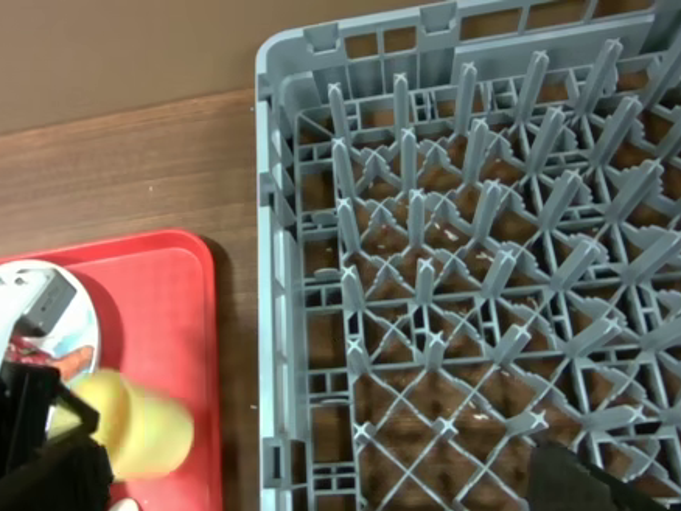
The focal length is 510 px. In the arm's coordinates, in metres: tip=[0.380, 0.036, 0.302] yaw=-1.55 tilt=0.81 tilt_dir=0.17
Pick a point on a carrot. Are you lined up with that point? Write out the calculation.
Carrot: at (72, 364)
Spot straight below the gripper: (377, 470)
Error right in the picture ≈ -0.257 m
Error up in the picture ≈ 0.082 m
Picture right, in the arm's axes = (cos(yaw), sin(yaw)) = (cos(-1.55), sin(-1.55)) = (0.021, -1.000)
Picture up, in the arm's axes = (-sin(yaw), cos(yaw)) = (1.000, 0.021)
Move = error right * picture right + error up * picture up = -0.257 * (0.021, -1.000) + 0.082 * (1.000, 0.021) = (0.077, 0.259) m
New position = tip + move = (0.380, 0.036) + (0.077, 0.259) = (0.457, 0.295) m
Length of the move = sqrt(0.077^2 + 0.259^2) = 0.270 m
Lined up (within 0.02 m)? 0.270 >= 0.02, so no
